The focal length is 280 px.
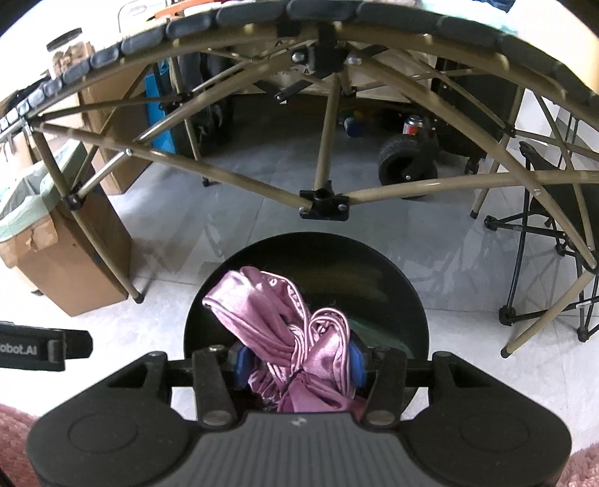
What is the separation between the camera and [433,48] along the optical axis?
120 mm

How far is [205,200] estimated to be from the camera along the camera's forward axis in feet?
2.50

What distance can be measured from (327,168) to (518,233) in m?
0.74

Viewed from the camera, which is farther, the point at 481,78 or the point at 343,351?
the point at 481,78

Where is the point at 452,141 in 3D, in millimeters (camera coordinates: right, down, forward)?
(480, -410, 722)

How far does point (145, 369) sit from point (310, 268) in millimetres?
251

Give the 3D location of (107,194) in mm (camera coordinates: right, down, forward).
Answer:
(-719, -281, 824)

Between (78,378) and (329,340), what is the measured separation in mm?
651

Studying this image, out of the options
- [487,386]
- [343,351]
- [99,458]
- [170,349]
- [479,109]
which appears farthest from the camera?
[479,109]

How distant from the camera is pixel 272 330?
120mm

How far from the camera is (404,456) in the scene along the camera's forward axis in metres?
0.04

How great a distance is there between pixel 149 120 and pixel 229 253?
66.9 centimetres

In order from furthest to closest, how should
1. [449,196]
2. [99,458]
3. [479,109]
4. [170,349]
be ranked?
[449,196], [479,109], [170,349], [99,458]

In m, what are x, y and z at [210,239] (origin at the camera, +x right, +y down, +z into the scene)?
(-0.225, -0.076, 0.668)

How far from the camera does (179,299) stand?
0.57 metres

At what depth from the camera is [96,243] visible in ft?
1.32

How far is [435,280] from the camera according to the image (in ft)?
1.89

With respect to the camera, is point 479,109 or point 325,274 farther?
point 479,109

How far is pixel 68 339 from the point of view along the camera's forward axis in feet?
0.39

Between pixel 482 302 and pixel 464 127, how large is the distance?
507 mm

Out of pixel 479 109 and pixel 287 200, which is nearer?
pixel 287 200

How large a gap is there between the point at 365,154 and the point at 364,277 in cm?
72.7

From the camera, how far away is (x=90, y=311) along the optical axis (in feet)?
1.80
